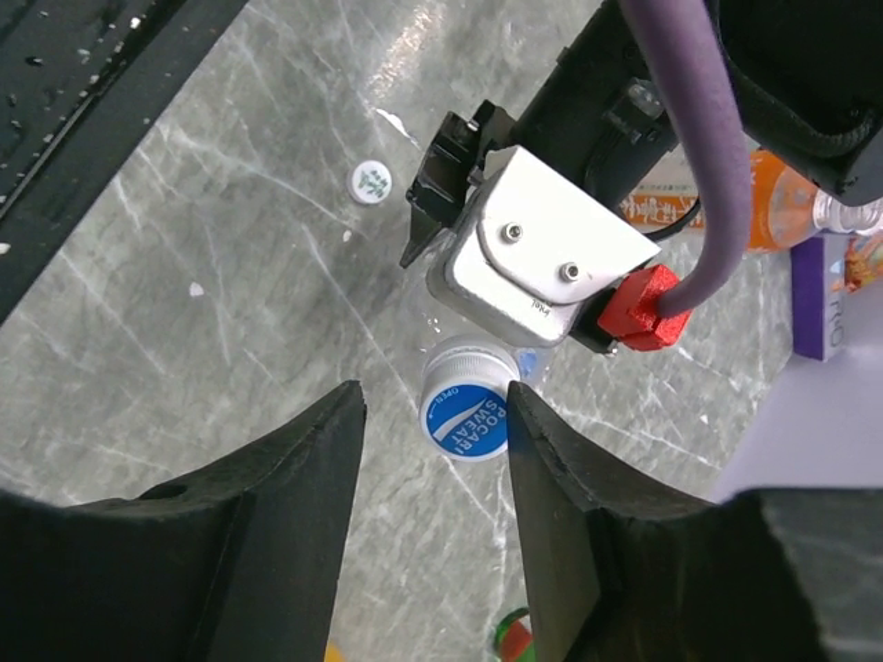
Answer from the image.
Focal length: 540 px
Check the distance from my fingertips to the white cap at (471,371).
About 13 mm.
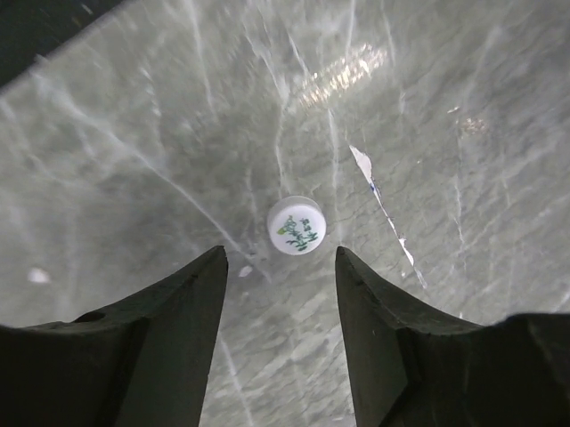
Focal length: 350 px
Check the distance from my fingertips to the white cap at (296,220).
About 34 mm.
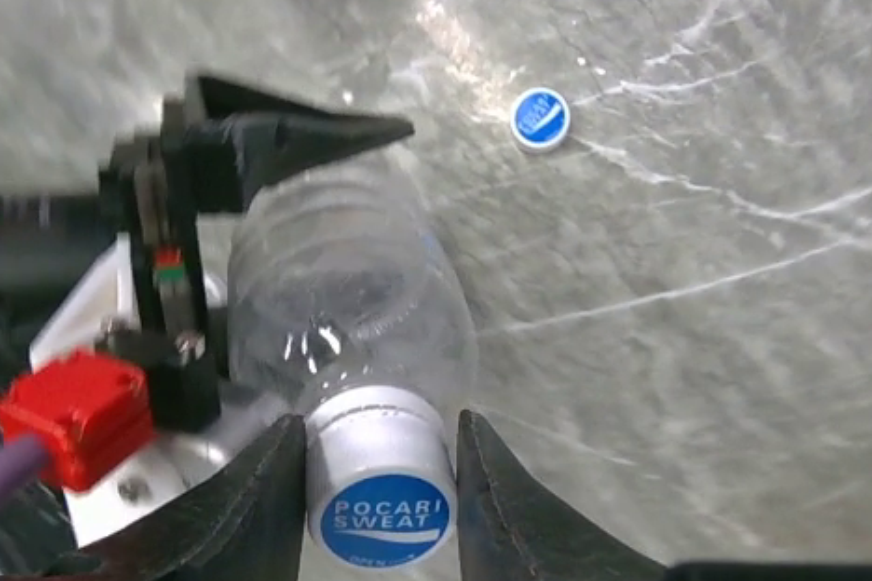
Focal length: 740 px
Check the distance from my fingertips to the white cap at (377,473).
About 20 mm.
